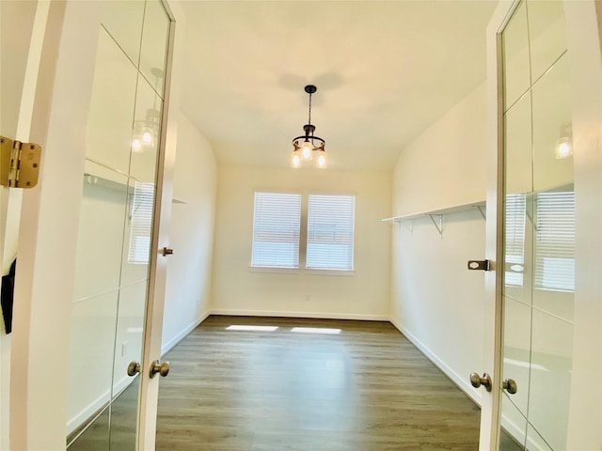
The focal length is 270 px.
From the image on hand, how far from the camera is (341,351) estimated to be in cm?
328

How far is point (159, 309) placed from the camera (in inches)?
42.3

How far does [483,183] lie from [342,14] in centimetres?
175

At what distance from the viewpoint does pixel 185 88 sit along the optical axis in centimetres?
270

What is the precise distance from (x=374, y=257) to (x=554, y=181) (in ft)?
12.9

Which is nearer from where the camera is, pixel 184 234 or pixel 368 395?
pixel 368 395

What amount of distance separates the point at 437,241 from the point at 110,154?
321 cm

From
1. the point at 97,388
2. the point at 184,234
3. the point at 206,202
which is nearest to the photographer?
the point at 97,388

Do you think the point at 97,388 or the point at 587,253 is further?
the point at 97,388

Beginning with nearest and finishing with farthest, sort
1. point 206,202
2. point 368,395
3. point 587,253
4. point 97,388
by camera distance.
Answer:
point 587,253 < point 97,388 < point 368,395 < point 206,202

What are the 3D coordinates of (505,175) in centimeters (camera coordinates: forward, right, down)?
(104, 80, -20)

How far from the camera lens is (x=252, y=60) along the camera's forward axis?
221cm

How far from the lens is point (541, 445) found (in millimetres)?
875

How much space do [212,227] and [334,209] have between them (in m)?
2.17

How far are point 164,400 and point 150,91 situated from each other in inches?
91.5

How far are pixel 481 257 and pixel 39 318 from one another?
9.07 ft

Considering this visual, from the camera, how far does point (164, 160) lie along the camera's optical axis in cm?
108

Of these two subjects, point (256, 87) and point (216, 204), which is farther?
point (216, 204)

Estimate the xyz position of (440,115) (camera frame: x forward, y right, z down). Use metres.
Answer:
(3.03, 1.59, -1.26)

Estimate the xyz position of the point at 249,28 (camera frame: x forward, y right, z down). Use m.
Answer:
(1.88, -0.36, -1.39)

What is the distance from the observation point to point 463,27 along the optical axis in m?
1.78

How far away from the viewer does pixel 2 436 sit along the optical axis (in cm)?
47

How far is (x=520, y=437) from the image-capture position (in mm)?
959
